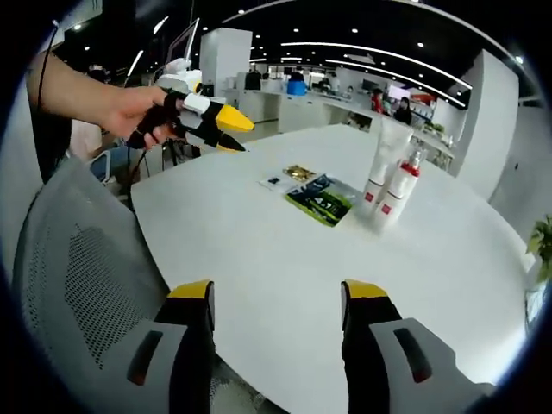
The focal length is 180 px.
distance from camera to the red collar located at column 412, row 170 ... 23.5 cm.
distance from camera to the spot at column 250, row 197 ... 35.4 cm.
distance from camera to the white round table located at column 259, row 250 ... 25.7 cm.
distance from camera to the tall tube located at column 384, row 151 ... 26.7 cm.
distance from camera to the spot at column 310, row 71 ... 460.3 cm.
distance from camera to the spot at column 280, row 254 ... 25.6 cm.
